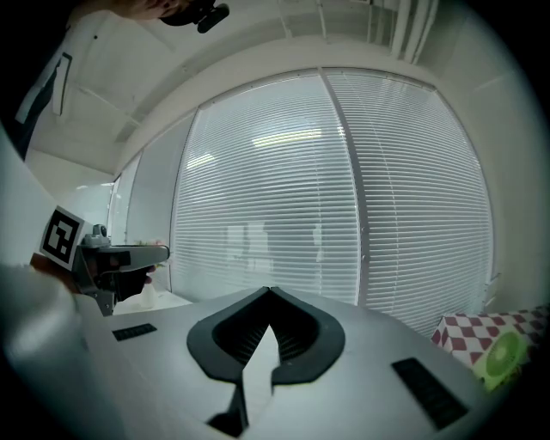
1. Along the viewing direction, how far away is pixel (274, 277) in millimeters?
514
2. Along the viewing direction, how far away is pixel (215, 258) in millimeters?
607
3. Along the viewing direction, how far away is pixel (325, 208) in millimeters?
483
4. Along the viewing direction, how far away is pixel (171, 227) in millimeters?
733
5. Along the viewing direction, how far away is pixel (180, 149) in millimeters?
809
